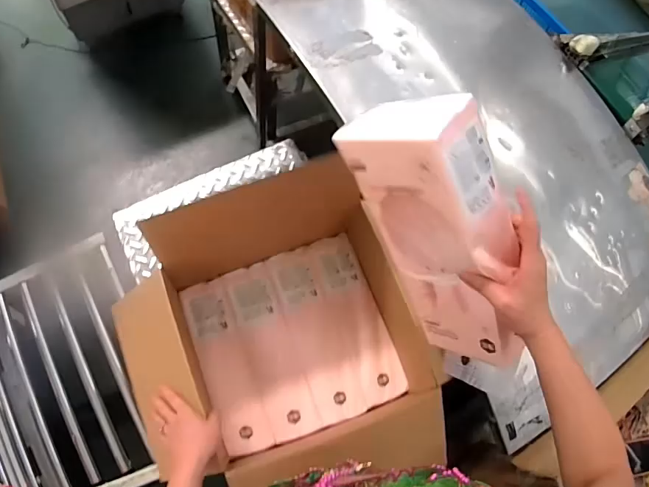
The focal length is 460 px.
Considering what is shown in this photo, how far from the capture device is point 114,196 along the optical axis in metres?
1.527

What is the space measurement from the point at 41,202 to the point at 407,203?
1.530 meters

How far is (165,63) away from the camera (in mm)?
1890

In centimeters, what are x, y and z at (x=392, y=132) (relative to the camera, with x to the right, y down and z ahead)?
(7.2, -11.0, 44.7)

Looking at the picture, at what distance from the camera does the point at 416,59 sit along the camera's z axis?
93.0 cm

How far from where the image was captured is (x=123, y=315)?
2.343ft

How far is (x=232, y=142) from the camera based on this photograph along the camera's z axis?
169.2cm

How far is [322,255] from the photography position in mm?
892

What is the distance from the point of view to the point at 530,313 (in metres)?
0.468

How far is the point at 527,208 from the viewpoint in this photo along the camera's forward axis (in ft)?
1.525

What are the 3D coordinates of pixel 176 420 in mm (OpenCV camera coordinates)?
(-209, 264, 612)

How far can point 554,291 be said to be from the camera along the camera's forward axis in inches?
28.90

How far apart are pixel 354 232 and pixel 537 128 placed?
0.480 meters

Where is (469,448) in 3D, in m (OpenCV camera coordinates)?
(0.358, 0.449, 0.929)
